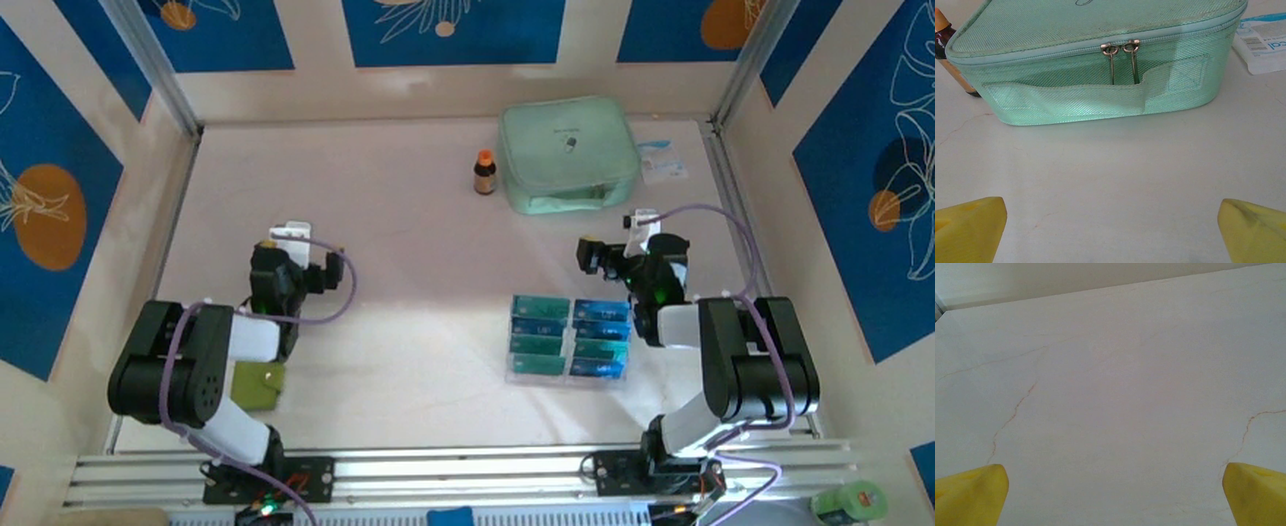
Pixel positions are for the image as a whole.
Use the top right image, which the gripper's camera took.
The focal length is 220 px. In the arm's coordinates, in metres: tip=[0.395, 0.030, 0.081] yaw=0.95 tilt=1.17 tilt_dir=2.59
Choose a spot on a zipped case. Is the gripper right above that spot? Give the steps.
Zipped case: pixel (1100, 71)
Where the gripper would land: (1128, 244)
Offset right in the picture ≈ -0.009 m
Offset up in the picture ≈ 0.105 m
Picture right, in the arm's axes = (cos(yaw), sin(yaw)) = (cos(0.95), sin(0.95)) = (0.582, 0.813)
Picture up, in the arm's axes = (-sin(yaw), cos(yaw)) = (-0.813, 0.582)
Move = offset right × picture right + offset up × picture up = -0.009 × (0.582, 0.813) + 0.105 × (-0.813, 0.582) = (-0.091, 0.054) m
New position = tip + move = (0.395, 0.030) + (-0.091, 0.054) = (0.304, 0.084) m
Distance to move = √((-0.091)² + 0.054²) = 0.106 m
Lined up (within 0.02 m)? 0.106 ≥ 0.02, so no
